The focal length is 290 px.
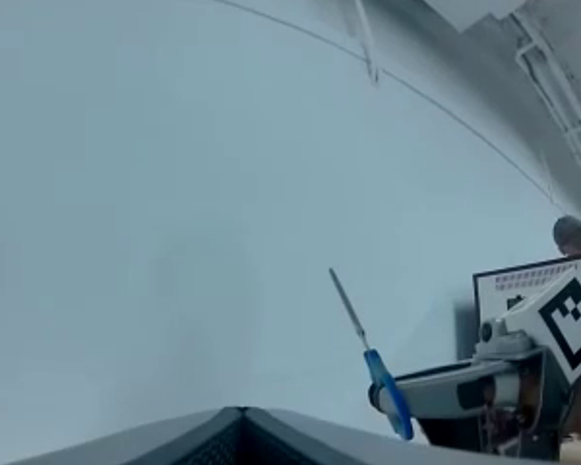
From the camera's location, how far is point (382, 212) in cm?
91.5

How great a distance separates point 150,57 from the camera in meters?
0.667

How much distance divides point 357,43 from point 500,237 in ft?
3.753

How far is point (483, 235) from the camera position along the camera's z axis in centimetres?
126.3

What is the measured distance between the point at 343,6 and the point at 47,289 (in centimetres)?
166.8

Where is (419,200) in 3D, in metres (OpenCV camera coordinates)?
(0.465, -0.119, 1.044)

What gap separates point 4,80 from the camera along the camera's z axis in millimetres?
455

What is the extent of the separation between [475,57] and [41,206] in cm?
322.4

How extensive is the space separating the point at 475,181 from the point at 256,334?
1.347 meters

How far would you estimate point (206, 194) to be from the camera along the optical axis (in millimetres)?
631

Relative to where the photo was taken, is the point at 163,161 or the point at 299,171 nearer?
the point at 163,161

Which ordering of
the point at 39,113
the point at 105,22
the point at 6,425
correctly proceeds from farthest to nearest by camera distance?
1. the point at 105,22
2. the point at 39,113
3. the point at 6,425

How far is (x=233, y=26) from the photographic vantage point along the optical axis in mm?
858

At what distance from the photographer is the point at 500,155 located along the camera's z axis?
5.687 ft

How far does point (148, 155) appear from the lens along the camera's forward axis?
0.589 meters

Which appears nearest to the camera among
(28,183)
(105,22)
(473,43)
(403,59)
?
(28,183)

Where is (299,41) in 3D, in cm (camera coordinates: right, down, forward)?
(5.0, -69.8, 99.3)

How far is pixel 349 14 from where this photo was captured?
4.218 ft

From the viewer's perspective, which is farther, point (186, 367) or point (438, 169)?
point (438, 169)

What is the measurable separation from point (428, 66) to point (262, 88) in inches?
49.78

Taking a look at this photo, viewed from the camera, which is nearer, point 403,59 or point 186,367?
point 186,367

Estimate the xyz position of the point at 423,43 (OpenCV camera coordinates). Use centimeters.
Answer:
(85.4, -118.0, 165.7)

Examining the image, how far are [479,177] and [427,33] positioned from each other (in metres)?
1.127
